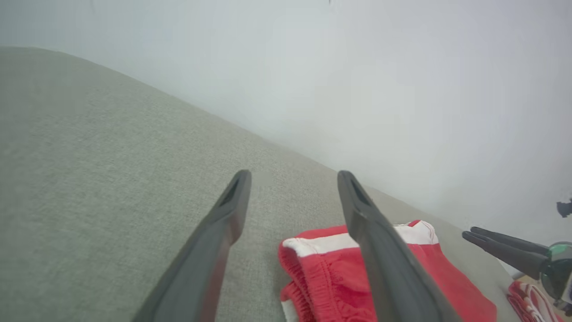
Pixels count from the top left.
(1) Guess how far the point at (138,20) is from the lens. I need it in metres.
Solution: 0.409
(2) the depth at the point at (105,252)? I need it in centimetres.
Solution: 13.9
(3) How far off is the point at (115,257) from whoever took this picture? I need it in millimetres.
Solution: 140
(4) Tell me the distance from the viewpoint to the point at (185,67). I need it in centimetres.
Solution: 46.3
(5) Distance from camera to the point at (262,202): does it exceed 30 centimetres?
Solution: No
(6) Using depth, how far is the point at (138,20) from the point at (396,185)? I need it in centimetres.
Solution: 76.8
